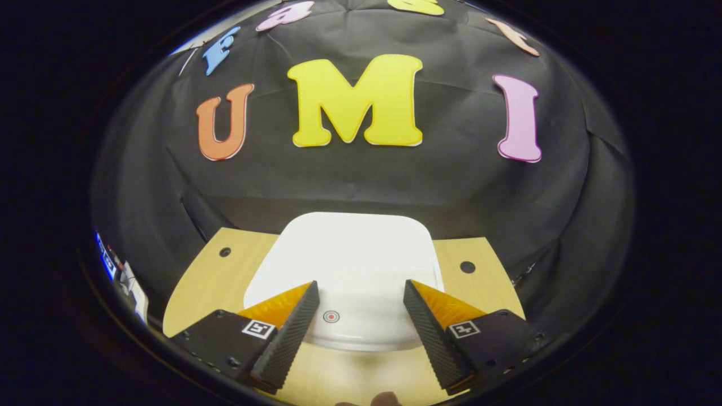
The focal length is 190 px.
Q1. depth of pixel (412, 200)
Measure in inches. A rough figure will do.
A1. 19in.

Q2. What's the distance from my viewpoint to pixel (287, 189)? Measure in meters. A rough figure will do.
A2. 0.52m.

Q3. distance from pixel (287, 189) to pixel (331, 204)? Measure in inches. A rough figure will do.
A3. 6in.

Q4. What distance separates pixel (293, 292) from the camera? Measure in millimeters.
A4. 121mm.

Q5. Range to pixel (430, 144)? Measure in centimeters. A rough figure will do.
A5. 41cm.

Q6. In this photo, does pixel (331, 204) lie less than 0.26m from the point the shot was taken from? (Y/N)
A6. N.

